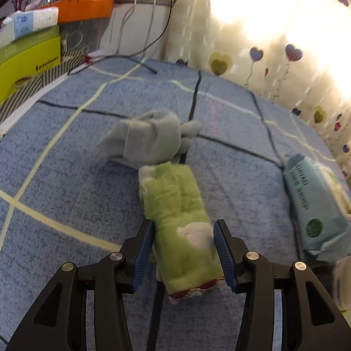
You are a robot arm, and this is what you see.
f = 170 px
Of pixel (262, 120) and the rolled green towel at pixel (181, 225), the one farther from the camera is pixel (262, 120).
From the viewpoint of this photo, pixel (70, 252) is 107 mm away.
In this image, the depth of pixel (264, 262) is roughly 66 mm.
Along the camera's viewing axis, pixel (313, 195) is 163 mm out.
